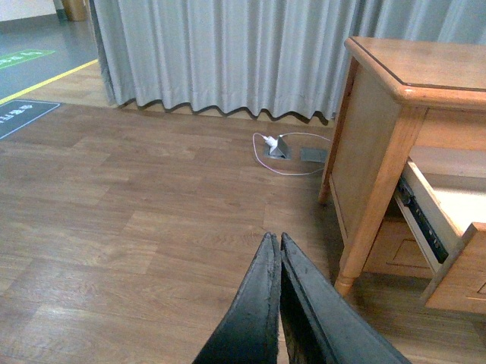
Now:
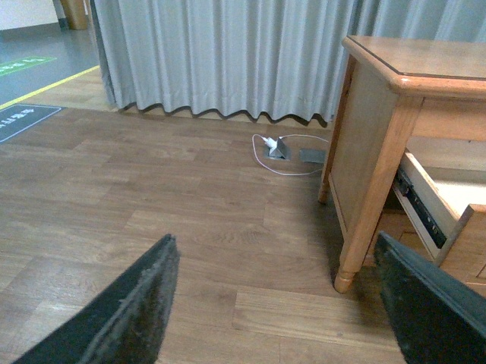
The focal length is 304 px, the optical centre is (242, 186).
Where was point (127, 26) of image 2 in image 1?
[126, 22]
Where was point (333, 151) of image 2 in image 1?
[334, 153]
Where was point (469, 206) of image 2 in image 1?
[472, 225]
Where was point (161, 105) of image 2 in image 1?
[161, 101]
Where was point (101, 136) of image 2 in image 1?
[100, 134]
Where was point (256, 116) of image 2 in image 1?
[256, 113]
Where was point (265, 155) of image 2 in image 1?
[265, 153]
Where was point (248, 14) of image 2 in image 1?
[249, 9]
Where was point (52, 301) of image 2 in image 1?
[51, 304]
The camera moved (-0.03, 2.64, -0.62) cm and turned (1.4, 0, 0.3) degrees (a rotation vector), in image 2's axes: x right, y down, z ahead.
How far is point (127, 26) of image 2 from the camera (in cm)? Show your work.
In image 1: (126, 22)
Lens distortion: small
With the camera's turn undone = (126, 22) rotated by (-1.4, 0, -0.3) degrees = (127, 32)
Disparity in y = 32 - 26 = 6 px, too small to triangulate
Estimated depth ≈ 138.5 cm
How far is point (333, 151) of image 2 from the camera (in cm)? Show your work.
In image 1: (334, 153)
Lens distortion: small
With the camera's turn undone = (334, 153) rotated by (-1.4, 0, -0.3) degrees = (334, 160)
Disparity in y = 160 - 151 = 9 px, too small to triangulate
Estimated depth ≈ 90.4 cm
